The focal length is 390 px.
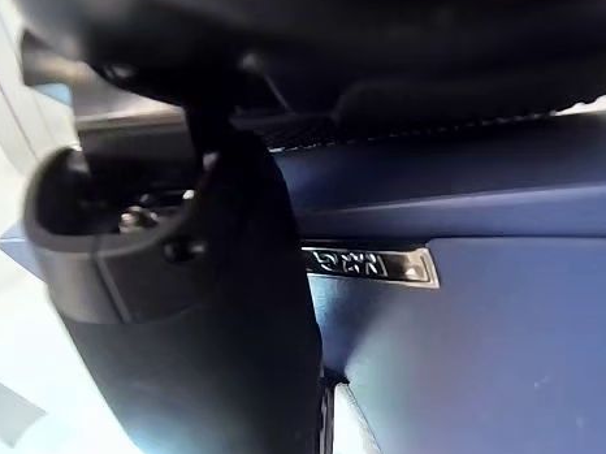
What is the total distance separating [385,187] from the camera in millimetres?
67

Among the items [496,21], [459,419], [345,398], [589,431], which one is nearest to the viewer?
[496,21]

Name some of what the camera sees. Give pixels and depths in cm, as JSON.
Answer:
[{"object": "folder", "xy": [554, 318], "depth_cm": 5.6}]

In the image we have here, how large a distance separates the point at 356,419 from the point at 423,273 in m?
0.073

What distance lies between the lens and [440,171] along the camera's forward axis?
0.205ft

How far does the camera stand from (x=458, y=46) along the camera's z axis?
1.86 inches

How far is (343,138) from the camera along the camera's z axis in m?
0.079

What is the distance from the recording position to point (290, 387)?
0.069 meters

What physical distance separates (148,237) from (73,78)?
0.024 m

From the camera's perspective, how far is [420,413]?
0.312 feet

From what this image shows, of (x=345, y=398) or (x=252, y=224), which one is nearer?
(x=252, y=224)

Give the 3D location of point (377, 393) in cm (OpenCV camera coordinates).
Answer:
(2.0, 4.4, 10.1)

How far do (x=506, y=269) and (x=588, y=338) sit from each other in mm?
17

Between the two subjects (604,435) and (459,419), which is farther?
(459,419)

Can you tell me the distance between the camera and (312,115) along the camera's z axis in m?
0.065

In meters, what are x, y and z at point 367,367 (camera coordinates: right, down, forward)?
(0.016, 0.035, 0.096)

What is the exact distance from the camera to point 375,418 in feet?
0.365

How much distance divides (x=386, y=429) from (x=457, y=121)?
0.091m
